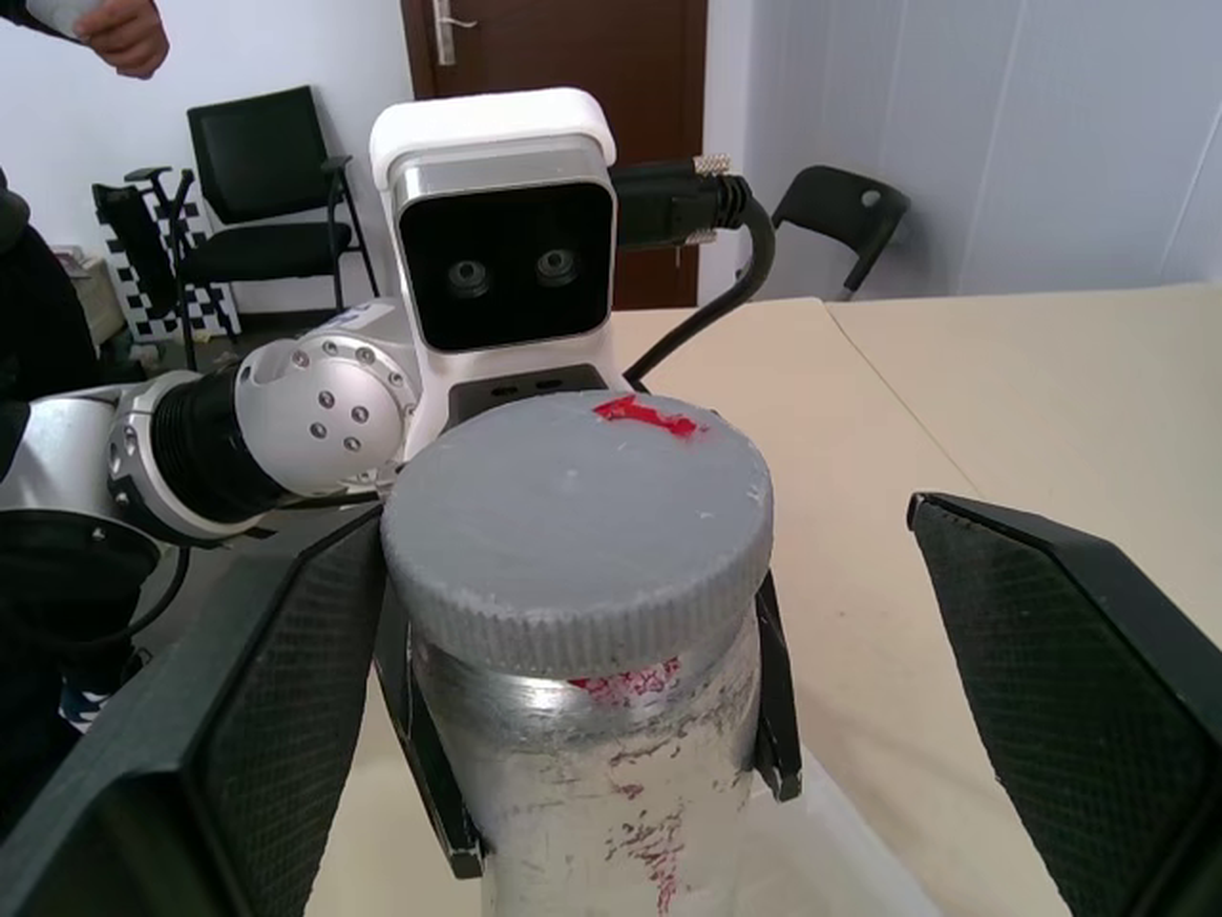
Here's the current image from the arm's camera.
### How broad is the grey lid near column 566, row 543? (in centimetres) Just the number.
4.4

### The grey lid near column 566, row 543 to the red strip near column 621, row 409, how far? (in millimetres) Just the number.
30

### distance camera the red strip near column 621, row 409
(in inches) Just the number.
4.2

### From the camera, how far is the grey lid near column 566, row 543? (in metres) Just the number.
0.083

